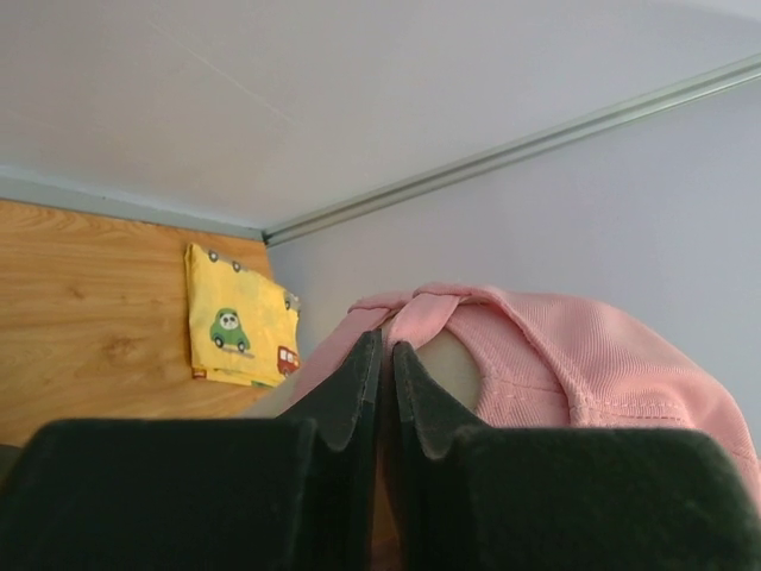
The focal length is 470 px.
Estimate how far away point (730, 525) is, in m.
0.030
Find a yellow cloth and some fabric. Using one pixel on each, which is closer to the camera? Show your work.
Yellow cloth: pixel (244, 315), depth ~ 70.7 cm
Fabric: pixel (561, 359), depth ~ 15.6 cm
Depths: 15.6 < 70.7
Closer: fabric
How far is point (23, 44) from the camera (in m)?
0.294
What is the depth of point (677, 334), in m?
0.718
